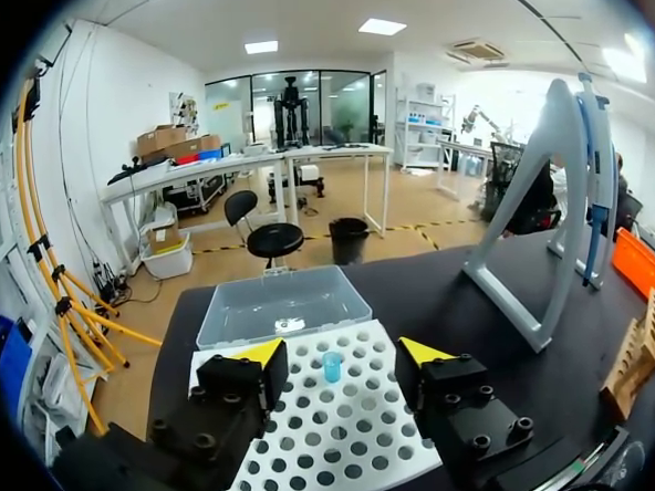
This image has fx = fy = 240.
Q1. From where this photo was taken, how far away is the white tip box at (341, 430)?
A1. The camera is separated from the white tip box at (341, 430) by 0.09 m.

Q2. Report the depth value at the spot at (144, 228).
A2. The picture puts the spot at (144, 228) at a depth of 1.88 m.

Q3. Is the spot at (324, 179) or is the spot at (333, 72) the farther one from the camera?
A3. Looking at the spot at (324, 179) and the spot at (333, 72), the one further back is the spot at (333, 72).

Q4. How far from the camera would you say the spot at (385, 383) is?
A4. Looking through the camera, the spot at (385, 383) is about 0.11 m away.

